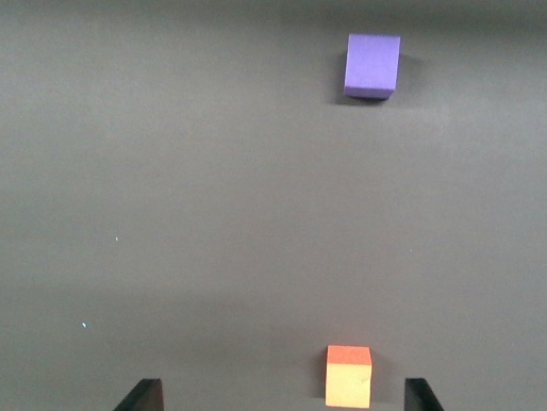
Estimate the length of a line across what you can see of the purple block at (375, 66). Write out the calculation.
Real span ≈ 6.0 cm
Edges: (346, 64), (397, 68)
Span in the image = √((397 - 346)² + (68 - 64)²) = 51 px
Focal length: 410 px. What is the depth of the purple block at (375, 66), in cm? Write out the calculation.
Depth = focal length × real span / span in the image = 410 × 6.0 / 51 = 48.2 cm
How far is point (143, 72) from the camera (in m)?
0.568
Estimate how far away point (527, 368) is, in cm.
59.1
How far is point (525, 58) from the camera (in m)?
0.525
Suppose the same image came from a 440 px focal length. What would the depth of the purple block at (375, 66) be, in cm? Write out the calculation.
Depth = focal length × real span / span in the image = 440 × 6.0 / 51 = 51.8 cm
